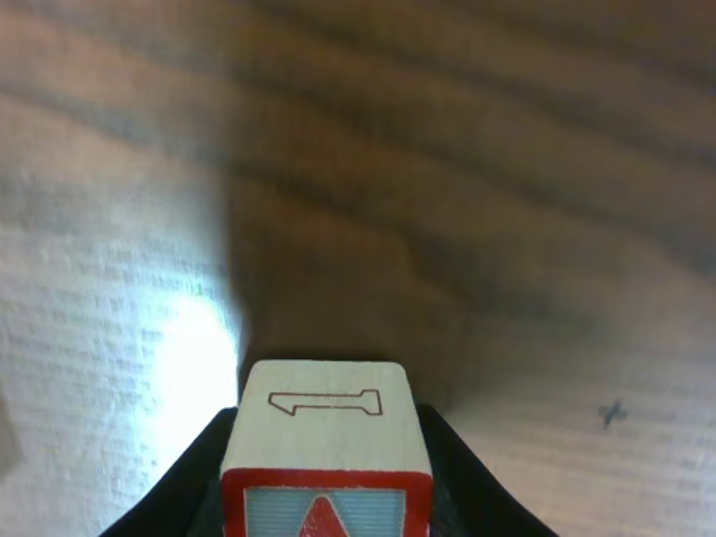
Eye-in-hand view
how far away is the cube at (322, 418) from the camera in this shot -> 7.8 centimeters
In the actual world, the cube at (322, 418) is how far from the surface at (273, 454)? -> 1.1 centimeters
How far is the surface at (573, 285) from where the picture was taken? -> 9.3 centimeters
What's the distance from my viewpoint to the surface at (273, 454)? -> 7.0 centimeters
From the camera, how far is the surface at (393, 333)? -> 9.5 centimeters
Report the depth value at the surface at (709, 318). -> 9.7 centimeters
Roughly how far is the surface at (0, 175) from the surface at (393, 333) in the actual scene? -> 7.8 centimeters
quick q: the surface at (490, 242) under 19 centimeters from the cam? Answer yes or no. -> yes
